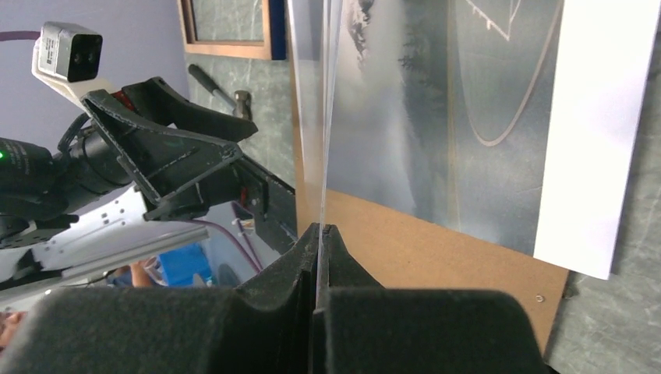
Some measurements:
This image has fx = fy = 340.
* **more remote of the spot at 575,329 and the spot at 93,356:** The spot at 575,329.
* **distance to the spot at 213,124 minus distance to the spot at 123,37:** -27.8cm.
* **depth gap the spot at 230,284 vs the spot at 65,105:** 19.5cm.
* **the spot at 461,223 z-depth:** 24.8cm.
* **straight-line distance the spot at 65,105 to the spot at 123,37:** 16.9cm.
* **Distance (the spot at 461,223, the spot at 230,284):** 70.7cm.
